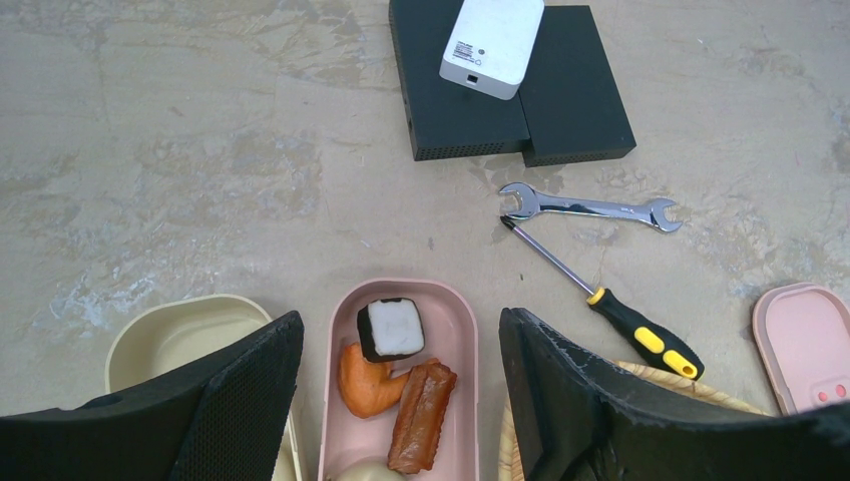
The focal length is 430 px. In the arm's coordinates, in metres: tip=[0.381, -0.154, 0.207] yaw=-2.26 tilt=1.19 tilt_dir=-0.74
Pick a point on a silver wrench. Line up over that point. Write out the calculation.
Silver wrench: pixel (538, 202)
Where the gripper would land: (390, 354)
Error right in the picture ≈ 0.126 m
Error up in the picture ≈ 0.133 m
Picture right, in the arm's axes = (cos(yaw), sin(yaw)) = (cos(-2.26), sin(-2.26)) = (-0.636, -0.772)
Picture up, in the arm's axes = (-sin(yaw), cos(yaw)) = (0.772, -0.636)
Move = error right × picture right + error up × picture up = 0.126 × (-0.636, -0.772) + 0.133 × (0.772, -0.636) = (0.023, -0.182) m
Goal = tip + move = (0.381, -0.154) + (0.023, -0.182) = (0.404, -0.336) m
Distance to move = √(0.023² + (-0.182)²) = 0.183 m
Lined up before the move (within 0.02 m)? 0.183 ≥ 0.02, so no
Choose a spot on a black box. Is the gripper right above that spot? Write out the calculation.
Black box: pixel (576, 119)
Where the gripper would land: (390, 354)
Error right in the picture ≈ 0.159 m
Error up in the picture ≈ 0.206 m
Picture right, in the arm's axes = (cos(yaw), sin(yaw)) = (cos(-2.26), sin(-2.26)) = (-0.636, -0.772)
Picture up, in the arm's axes = (-sin(yaw), cos(yaw)) = (0.772, -0.636)
Move = error right × picture right + error up × picture up = 0.159 × (-0.636, -0.772) + 0.206 × (0.772, -0.636) = (0.058, -0.254) m
Goal = tip + move = (0.381, -0.154) + (0.058, -0.254) = (0.439, -0.408) m
Distance to move = √(0.058² + (-0.254)²) = 0.261 m
Lined up (within 0.02 m)? 0.261 ≥ 0.02, so no
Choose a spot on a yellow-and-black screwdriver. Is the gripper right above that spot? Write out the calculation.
Yellow-and-black screwdriver: pixel (665, 351)
Where the gripper would land: (390, 354)
Error right in the picture ≈ 0.212 m
Error up in the picture ≈ 0.007 m
Picture right, in the arm's axes = (cos(yaw), sin(yaw)) = (cos(-2.26), sin(-2.26)) = (-0.636, -0.772)
Picture up, in the arm's axes = (-sin(yaw), cos(yaw)) = (0.772, -0.636)
Move = error right × picture right + error up × picture up = 0.212 × (-0.636, -0.772) + 0.007 × (0.772, -0.636) = (-0.129, -0.168) m
Goal = tip + move = (0.381, -0.154) + (-0.129, -0.168) = (0.252, -0.322) m
Distance to move = √((-0.129)² + (-0.168)²) = 0.212 m
Lined up (within 0.02 m)? 0.212 ≥ 0.02, so no
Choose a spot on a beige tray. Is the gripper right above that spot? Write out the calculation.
Beige tray: pixel (184, 330)
Where the gripper would land: (390, 354)
Error right in the picture ≈ -0.147 m
Error up in the picture ≈ 0.018 m
Picture right, in the arm's axes = (cos(yaw), sin(yaw)) = (cos(-2.26), sin(-2.26)) = (-0.636, -0.772)
Picture up, in the arm's axes = (-sin(yaw), cos(yaw)) = (0.772, -0.636)
Move = error right × picture right + error up × picture up = -0.147 × (-0.636, -0.772) + 0.018 × (0.772, -0.636) = (0.107, 0.102) m
Goal = tip + move = (0.381, -0.154) + (0.107, 0.102) = (0.488, -0.052) m
Distance to move = √(0.107² + 0.102²) = 0.148 m
Lined up (within 0.02 m)? 0.148 ≥ 0.02, so no
